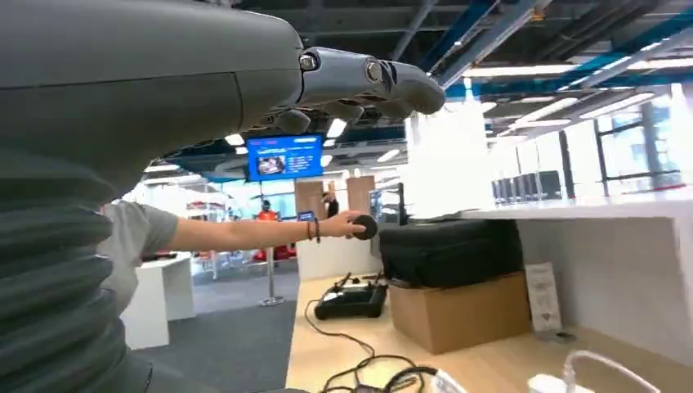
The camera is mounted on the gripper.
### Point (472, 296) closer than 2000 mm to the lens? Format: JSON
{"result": true}

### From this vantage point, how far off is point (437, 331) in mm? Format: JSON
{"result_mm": 649}

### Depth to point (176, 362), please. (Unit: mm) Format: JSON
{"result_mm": 2613}

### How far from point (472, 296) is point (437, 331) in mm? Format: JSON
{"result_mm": 93}

